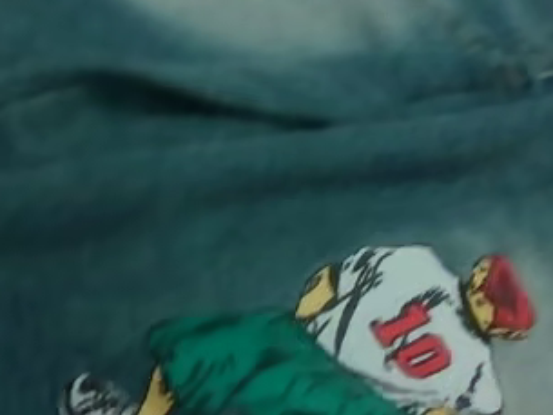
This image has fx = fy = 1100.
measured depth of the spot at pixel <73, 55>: 27.6 centimetres
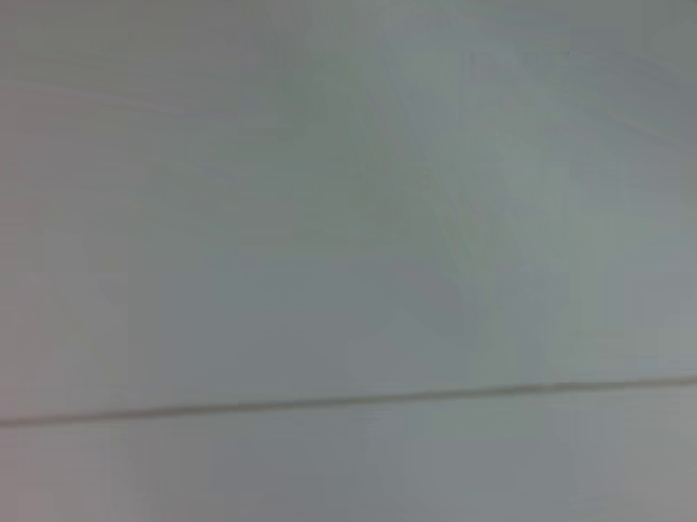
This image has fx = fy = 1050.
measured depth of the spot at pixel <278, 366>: 40.0 centimetres
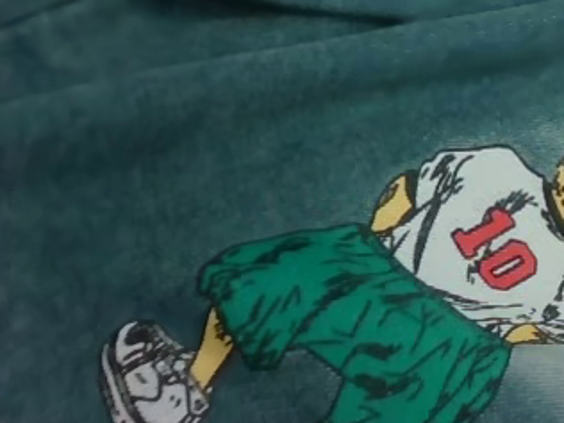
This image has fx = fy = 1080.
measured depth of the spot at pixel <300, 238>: 24.2 centimetres
